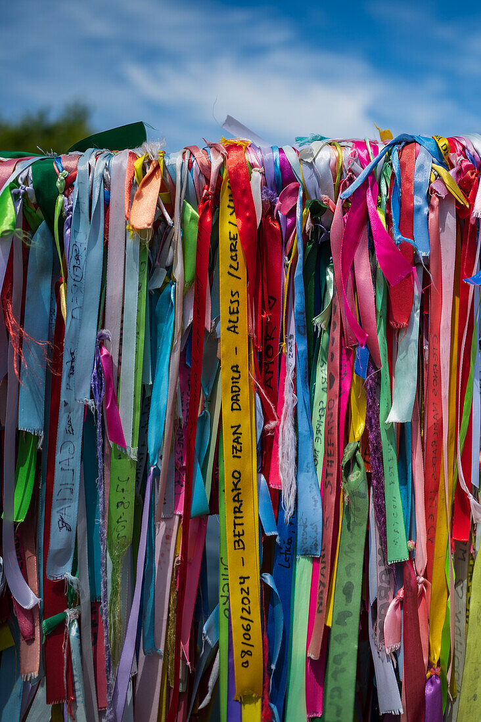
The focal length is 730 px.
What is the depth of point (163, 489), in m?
0.653
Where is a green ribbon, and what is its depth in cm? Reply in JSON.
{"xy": [124, 476], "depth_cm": 65.4}
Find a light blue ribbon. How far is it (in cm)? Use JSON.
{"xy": [66, 385], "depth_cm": 65.1}
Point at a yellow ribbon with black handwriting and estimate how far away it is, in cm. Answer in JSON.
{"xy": [237, 457], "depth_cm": 65.1}
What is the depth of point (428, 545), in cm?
66.7
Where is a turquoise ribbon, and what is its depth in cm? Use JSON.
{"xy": [35, 332], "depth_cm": 65.6}
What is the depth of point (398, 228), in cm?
64.8
